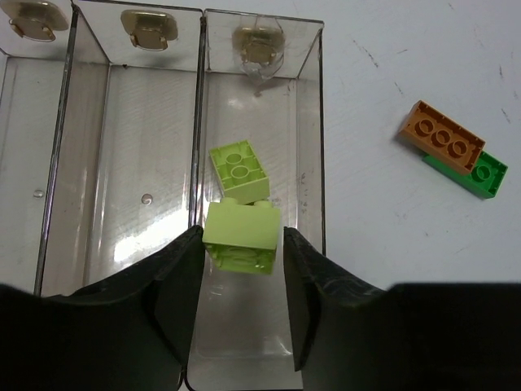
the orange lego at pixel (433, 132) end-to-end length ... 6.5 cm.
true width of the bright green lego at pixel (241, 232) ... 3.1 cm.
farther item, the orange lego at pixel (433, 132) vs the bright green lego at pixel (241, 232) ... The orange lego.
